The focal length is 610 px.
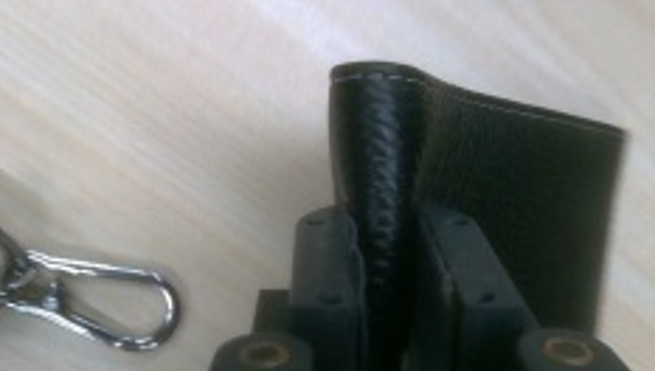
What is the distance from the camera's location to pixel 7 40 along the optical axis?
0.15m

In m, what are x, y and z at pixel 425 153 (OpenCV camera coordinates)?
(0.018, -0.006, 0.110)

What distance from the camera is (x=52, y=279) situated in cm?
15.5

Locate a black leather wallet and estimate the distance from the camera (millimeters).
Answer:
[496,186], 157 millimeters

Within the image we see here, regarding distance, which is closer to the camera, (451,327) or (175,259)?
(451,327)

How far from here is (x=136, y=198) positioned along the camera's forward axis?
0.16m

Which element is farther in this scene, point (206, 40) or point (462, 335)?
point (206, 40)

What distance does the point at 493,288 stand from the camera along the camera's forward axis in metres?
0.08

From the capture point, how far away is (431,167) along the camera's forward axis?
0.12 m

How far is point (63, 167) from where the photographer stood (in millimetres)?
157

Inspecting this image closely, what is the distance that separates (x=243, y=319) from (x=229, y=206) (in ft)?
0.10

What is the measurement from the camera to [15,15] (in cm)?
15.5

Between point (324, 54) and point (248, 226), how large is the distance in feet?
0.17

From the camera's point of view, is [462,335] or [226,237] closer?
[462,335]

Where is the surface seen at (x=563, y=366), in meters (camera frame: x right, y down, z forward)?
(0.026, 0.020, 0.065)

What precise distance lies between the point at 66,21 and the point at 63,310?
74 millimetres

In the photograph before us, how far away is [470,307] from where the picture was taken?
0.07 m

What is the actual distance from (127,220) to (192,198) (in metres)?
0.02
